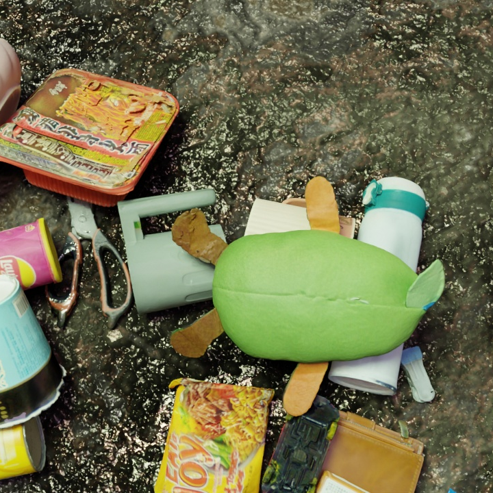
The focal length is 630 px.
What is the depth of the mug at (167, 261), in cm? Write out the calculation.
Edges: (166, 194), (166, 309)
Real size across the line of sight ≈ 12.1 cm
Apparent size = 309 - 194 = 115 px
Distance from the camera = focal length · real size / apparent size = 630 · 12.1 / 115 = 66.3 cm
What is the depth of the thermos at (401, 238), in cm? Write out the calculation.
Edges: (401, 177), (360, 390)
Real size across the line of sight ≈ 22.6 cm
Apparent size = √((401 - 360)² + (390 - 177)²) = 217 px
Distance from the camera = focal length · real size / apparent size = 630 · 22.6 / 217 = 65.6 cm
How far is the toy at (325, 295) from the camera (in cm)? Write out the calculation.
Edges: (202, 261), (441, 262)
Real size across the line of sight ≈ 22.5 cm
Apparent size = √((441 - 202)² + (262 - 261)²) = 239 px
Distance from the camera = focal length · real size / apparent size = 630 · 22.5 / 239 = 59.3 cm
